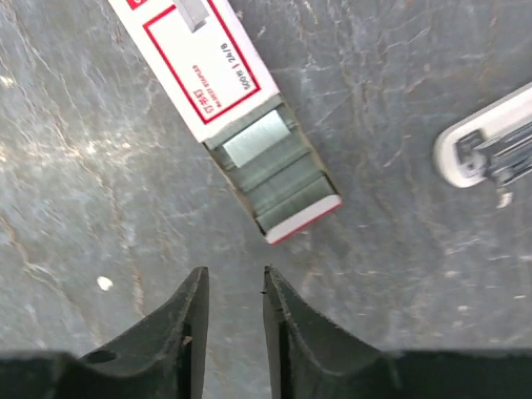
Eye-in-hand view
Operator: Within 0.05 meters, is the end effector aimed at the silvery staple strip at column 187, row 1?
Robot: No.
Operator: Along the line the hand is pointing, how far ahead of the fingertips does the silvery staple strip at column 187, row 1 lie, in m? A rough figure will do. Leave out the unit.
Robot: 0.07
